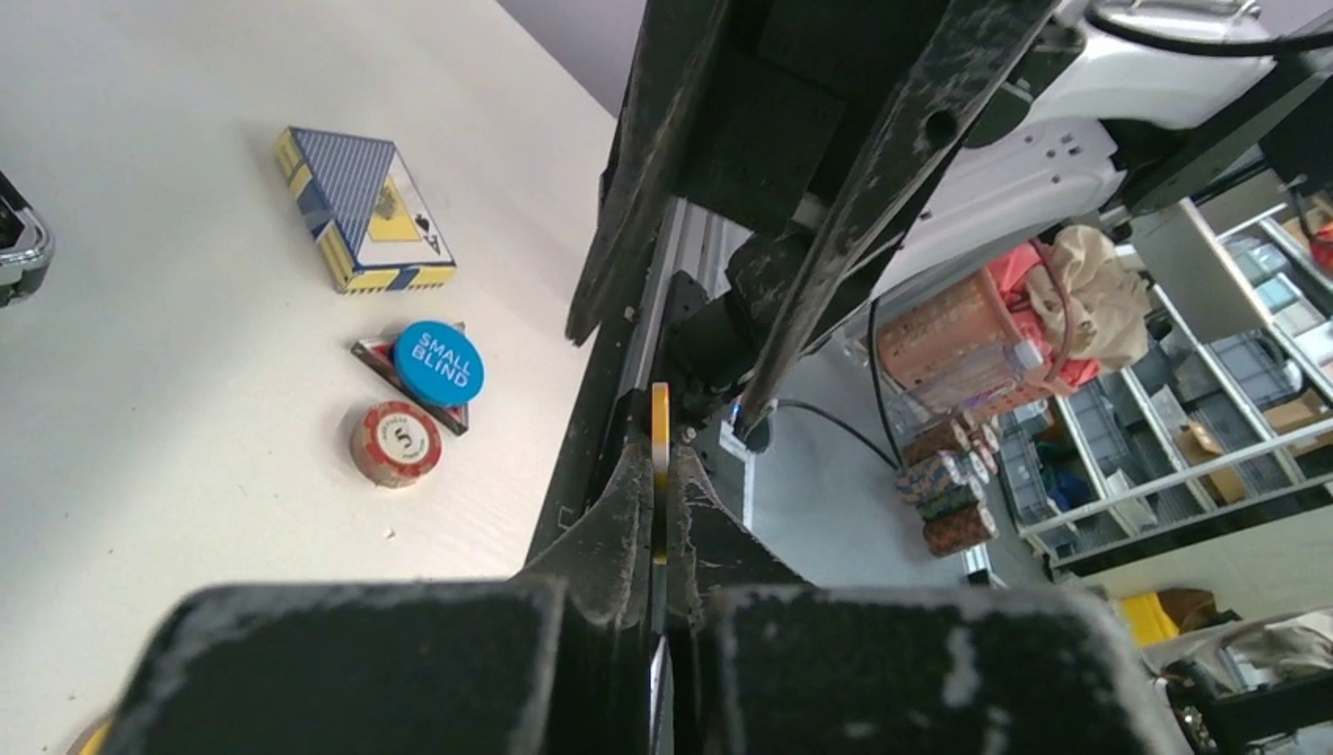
How wide is the blue token at <437, 360>, for grasping purposes in centimeters? Leave out the unit. -> 4.9
